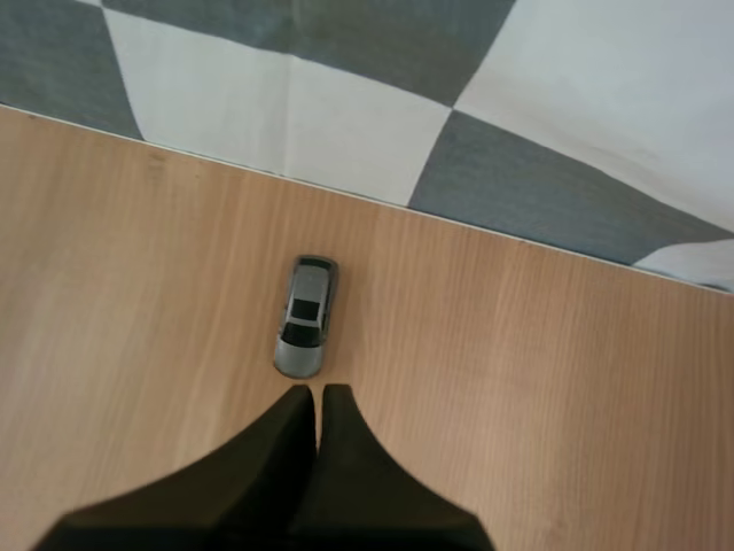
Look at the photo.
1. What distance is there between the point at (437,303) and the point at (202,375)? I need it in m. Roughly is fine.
0.14 metres
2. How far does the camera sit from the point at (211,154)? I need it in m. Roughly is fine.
0.26 metres
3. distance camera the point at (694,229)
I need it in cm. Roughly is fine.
22 centimetres
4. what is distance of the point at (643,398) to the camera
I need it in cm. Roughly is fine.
28 centimetres
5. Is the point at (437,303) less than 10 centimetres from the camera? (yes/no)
no
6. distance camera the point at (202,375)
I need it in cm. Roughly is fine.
24 centimetres
